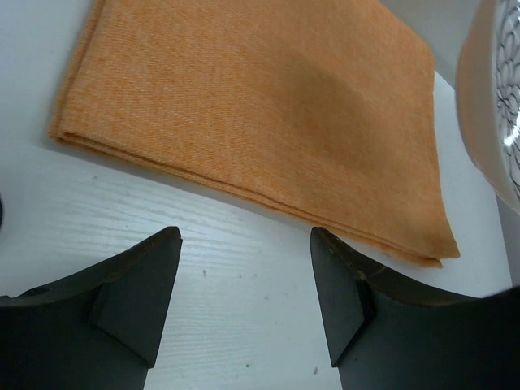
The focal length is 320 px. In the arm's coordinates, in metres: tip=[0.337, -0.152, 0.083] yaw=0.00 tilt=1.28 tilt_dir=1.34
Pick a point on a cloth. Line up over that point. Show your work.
Cloth: at (291, 106)
Spot straight below the gripper: (179, 254)
Offset right in the image ~ 0.094 m
Offset up in the image ~ 0.144 m
Image right, in the arm's axes = (cos(yaw), sin(yaw)) = (cos(0.00), sin(0.00)) = (1.000, 0.000)
Image up, in the arm's axes = (-sin(yaw), cos(yaw)) = (0.000, 1.000)
Move = offset right * image right + offset up * image up = 0.094 * (1.000, 0.000) + 0.144 * (0.000, 1.000) = (0.094, 0.144) m
New position = tip + move = (0.337, -0.152) + (0.094, 0.144) = (0.431, -0.008) m
Length of the move = sqrt(0.094**2 + 0.144**2) = 0.172 m
Lined up to begin with (within 0.02 m)? 0.172 >= 0.02, so no
